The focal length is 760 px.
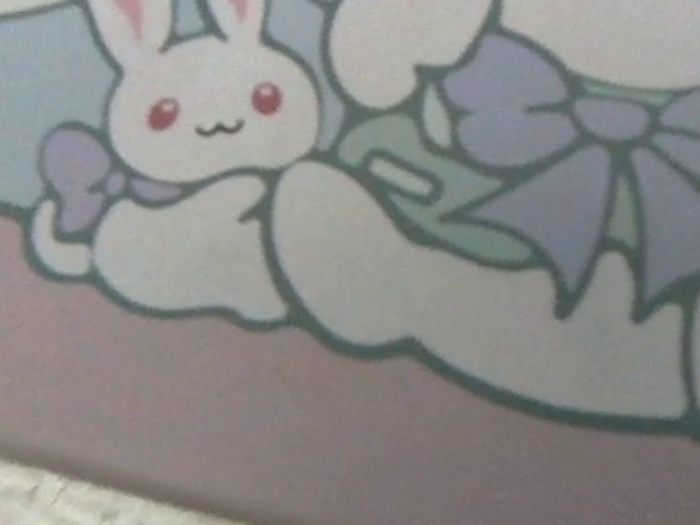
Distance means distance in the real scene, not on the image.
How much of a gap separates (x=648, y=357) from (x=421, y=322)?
1.7cm

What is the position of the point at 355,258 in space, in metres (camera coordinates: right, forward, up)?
(0.001, 0.059, 0.000)

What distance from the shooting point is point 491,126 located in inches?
2.28

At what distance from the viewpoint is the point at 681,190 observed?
0.174ft

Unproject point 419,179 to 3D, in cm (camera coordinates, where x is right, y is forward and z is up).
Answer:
(0.5, 5.9, 0.6)

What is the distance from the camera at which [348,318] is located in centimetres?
5.8

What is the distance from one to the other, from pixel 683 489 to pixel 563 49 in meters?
0.03

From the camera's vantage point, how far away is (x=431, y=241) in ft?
0.19

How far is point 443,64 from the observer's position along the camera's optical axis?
60 millimetres

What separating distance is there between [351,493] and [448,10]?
3.8 centimetres

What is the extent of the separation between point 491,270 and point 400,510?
19 millimetres

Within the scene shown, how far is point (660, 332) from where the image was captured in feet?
0.17

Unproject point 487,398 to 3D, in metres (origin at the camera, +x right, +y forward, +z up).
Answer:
(0.010, 0.054, -0.010)

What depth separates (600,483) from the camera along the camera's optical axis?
50 mm

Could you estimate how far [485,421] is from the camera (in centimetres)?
5.4

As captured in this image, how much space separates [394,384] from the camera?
0.184ft
